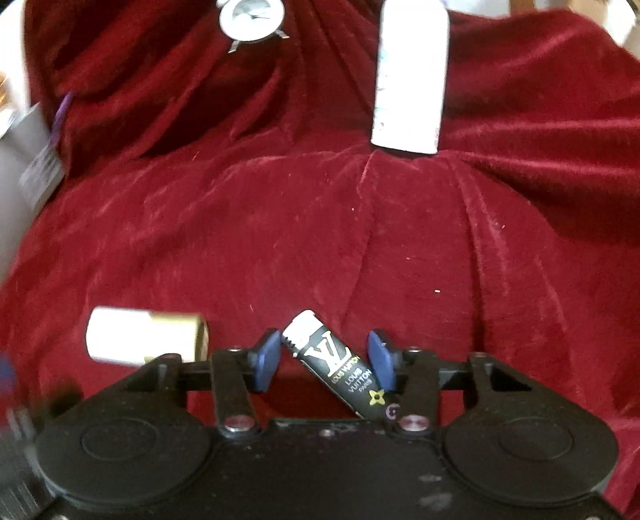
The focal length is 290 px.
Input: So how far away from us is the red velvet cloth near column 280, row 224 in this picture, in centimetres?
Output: 20 cm.
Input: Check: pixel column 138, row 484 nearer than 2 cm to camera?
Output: No.
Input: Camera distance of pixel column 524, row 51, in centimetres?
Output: 18 cm.
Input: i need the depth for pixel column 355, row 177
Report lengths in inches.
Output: 9 in.
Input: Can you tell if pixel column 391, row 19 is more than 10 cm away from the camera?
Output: Yes.
